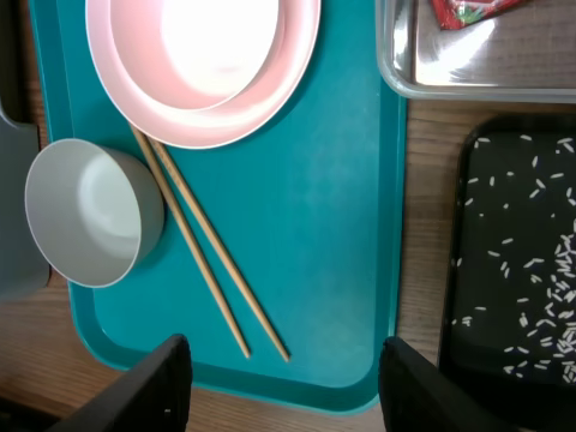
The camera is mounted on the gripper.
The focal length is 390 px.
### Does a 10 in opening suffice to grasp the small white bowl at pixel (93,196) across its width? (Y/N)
Y.

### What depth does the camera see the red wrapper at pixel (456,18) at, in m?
0.233 m.

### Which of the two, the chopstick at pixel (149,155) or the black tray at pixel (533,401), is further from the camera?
The chopstick.

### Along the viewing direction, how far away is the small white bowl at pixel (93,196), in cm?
35.6 cm.

